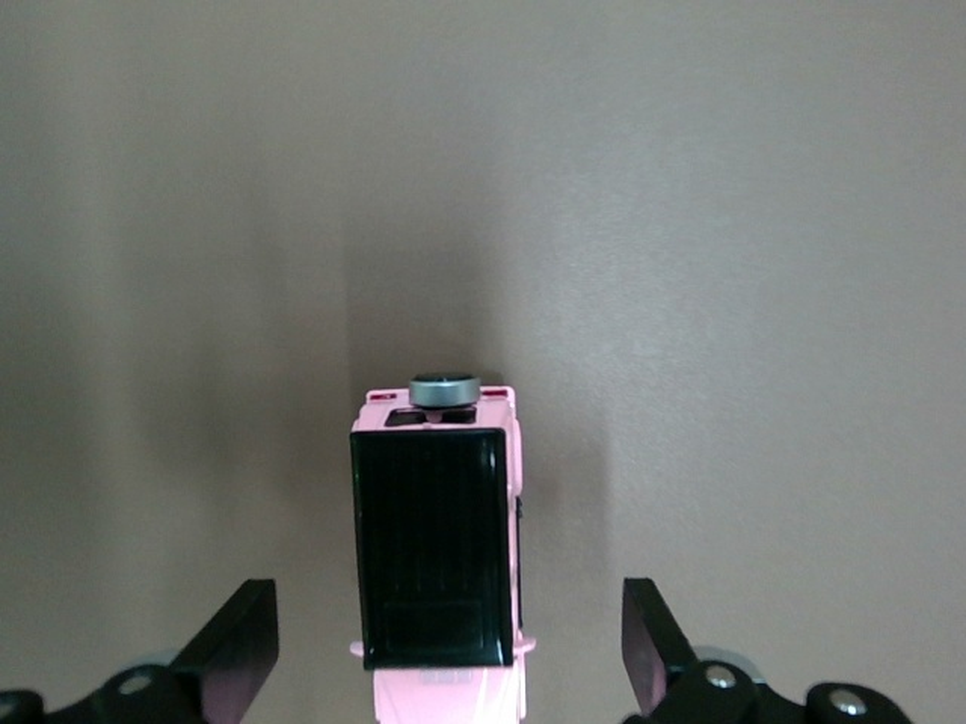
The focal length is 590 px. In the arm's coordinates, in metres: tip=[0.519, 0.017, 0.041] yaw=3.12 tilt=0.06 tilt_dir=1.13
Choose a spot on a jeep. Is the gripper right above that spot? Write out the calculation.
Jeep: pixel (438, 557)
Going straight down, the gripper lands at: (451, 589)
Error right in the image ≈ -0.003 m
Error up in the image ≈ 0.011 m
Image right, in the arm's axes = (cos(yaw), sin(yaw)) = (cos(3.12), sin(3.12)) = (-1.000, 0.022)
Image up, in the arm's axes = (-sin(yaw), cos(yaw)) = (-0.022, -1.000)
Move = error right × image right + error up × image up = -0.003 × (-1.000, 0.022) + 0.011 × (-0.022, -1.000) = (0.003, -0.011) m
New position = tip + move = (0.519, 0.017) + (0.003, -0.011) = (0.522, 0.006) m
Length of the move = √(0.003² + (-0.011)²) = 0.011 m
Lined up (within 0.02 m)? 0.011 < 0.02, so yes
